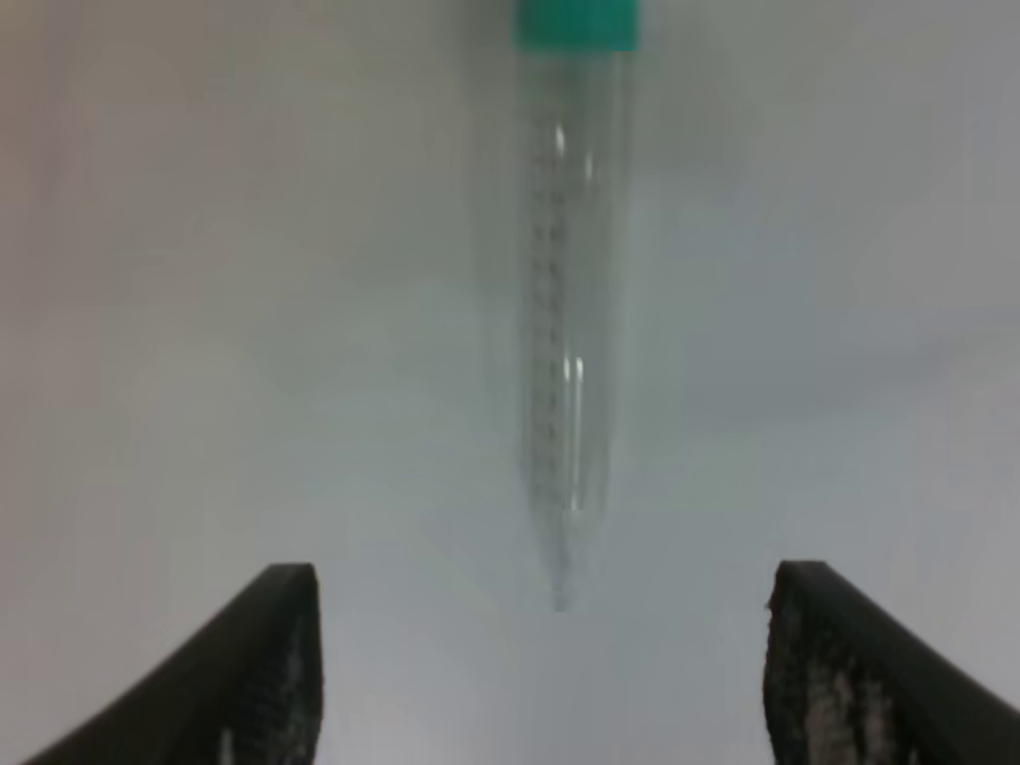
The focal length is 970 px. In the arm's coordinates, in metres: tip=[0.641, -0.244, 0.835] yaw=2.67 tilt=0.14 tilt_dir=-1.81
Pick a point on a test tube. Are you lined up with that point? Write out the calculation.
Test tube: pixel (568, 319)
Spot straight below the gripper: (525, 418)
Gap right in the picture ≈ 0.008 m
Gap up in the picture ≈ 0.022 m
Picture right, in the arm's axes = (cos(yaw), sin(yaw)) = (cos(2.67), sin(2.67)) = (-0.891, 0.454)
Picture up, in the arm's axes = (-sin(yaw), cos(yaw)) = (-0.454, -0.891)
Move = gap right × picture right + gap up × picture up = 0.008 × (-0.891, 0.454) + 0.022 × (-0.454, -0.891) = (-0.017, -0.016) m
Goal = tip + move = (0.641, -0.244) + (-0.017, -0.016) = (0.624, -0.260) m
Distance to move = √((-0.017)² + (-0.016)²) = 0.023 m
Lined up (within 0.02 m)? 0.023 ≥ 0.02, so no
